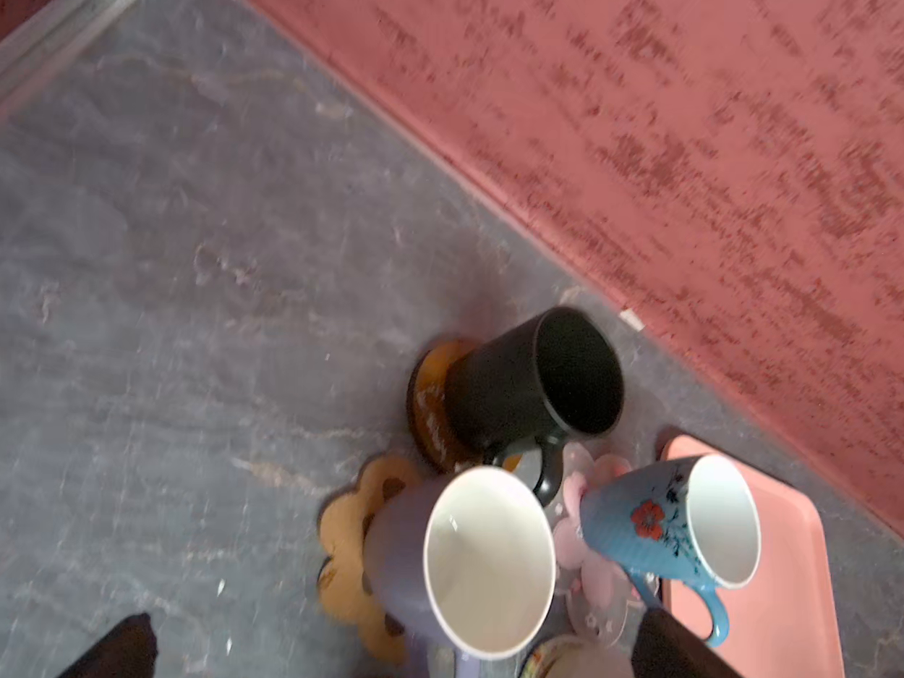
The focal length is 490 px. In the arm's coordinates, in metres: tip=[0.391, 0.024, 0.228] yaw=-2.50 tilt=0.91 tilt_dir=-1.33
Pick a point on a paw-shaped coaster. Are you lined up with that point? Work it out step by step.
Paw-shaped coaster: at (349, 603)
Spot straight below the gripper: (213, 582)
Error right in the image ~ 0.082 m
Error up in the image ~ -0.014 m
Image right, in the arm's axes = (cos(yaw), sin(yaw)) = (cos(-2.50), sin(-2.50)) = (-0.801, -0.598)
Image up, in the arm's axes = (-sin(yaw), cos(yaw)) = (0.598, -0.801)
Move = error right * image right + error up * image up = 0.082 * (-0.801, -0.598) + (-0.014) * (0.598, -0.801) = (-0.074, -0.038) m
New position = tip + move = (0.391, 0.024) + (-0.074, -0.038) = (0.317, -0.014) m
Length of the move = sqrt((-0.074)**2 + (-0.038)**2) = 0.083 m
Lined up (within 0.02 m)? 0.083 >= 0.02, so no
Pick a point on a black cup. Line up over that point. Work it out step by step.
Black cup: at (532, 392)
Spot straight below the gripper: (213, 582)
Error right in the image ~ 0.152 m
Error up in the image ~ 0.097 m
Image right, in the arm's axes = (cos(yaw), sin(yaw)) = (cos(-2.50), sin(-2.50)) = (-0.801, -0.598)
Image up, in the arm's axes = (-sin(yaw), cos(yaw)) = (0.598, -0.801)
Move = error right * image right + error up * image up = 0.152 * (-0.801, -0.598) + 0.097 * (0.598, -0.801) = (-0.064, -0.169) m
New position = tip + move = (0.391, 0.024) + (-0.064, -0.169) = (0.327, -0.145) m
Length of the move = sqrt((-0.064)**2 + (-0.169)**2) = 0.181 m
Lined up to begin with (within 0.02 m)? 0.181 >= 0.02, so no
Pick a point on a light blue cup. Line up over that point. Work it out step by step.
Light blue cup: at (667, 519)
Spot straight below the gripper: (213, 582)
Error right in the image ~ 0.273 m
Error up in the image ~ 0.033 m
Image right, in the arm's axes = (cos(yaw), sin(yaw)) = (cos(-2.50), sin(-2.50)) = (-0.801, -0.598)
Image up, in the arm's axes = (-sin(yaw), cos(yaw)) = (0.598, -0.801)
Move = error right * image right + error up * image up = 0.273 * (-0.801, -0.598) + 0.033 * (0.598, -0.801) = (-0.199, -0.190) m
New position = tip + move = (0.391, 0.024) + (-0.199, -0.190) = (0.192, -0.166) m
Length of the move = sqrt((-0.199)**2 + (-0.190)**2) = 0.275 m
Lined up to begin with (within 0.02 m)? 0.275 >= 0.02, so no
